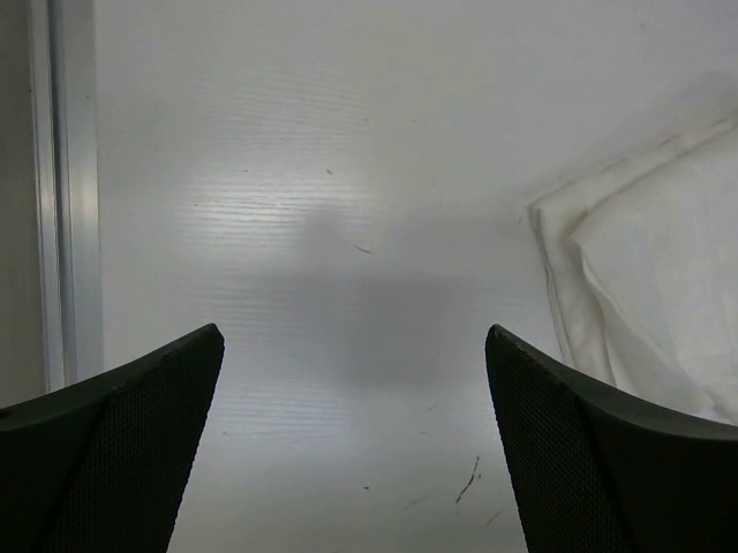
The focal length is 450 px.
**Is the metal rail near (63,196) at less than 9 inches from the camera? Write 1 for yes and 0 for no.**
0

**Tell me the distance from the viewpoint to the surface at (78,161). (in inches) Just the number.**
11.4

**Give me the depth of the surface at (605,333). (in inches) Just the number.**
13.1

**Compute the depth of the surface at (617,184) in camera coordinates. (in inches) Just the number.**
12.7

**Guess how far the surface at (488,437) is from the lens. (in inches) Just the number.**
13.5

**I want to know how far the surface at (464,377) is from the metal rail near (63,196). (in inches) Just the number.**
11.8

